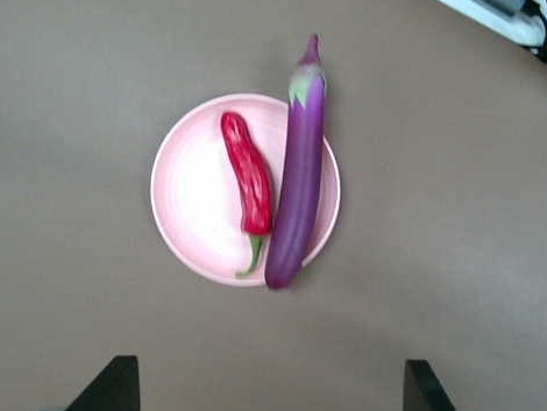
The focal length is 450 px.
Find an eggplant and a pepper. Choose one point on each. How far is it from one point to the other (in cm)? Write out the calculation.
Eggplant: at (290, 235), depth: about 44.2 cm
Pepper: at (248, 162), depth: about 45.9 cm
Difference in the image plane: about 8.5 cm
Depth difference = 45.9 - 44.2 = 1.7 cm
Distance = sqrt(difference in the image plane^2 + depth difference^2) = sqrt(8.5^2 + 1.7^2) = 8.7 cm
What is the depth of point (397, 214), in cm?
50.1
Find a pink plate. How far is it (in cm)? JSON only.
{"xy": [197, 210], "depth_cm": 48.8}
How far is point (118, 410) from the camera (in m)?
0.134
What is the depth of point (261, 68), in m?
0.492
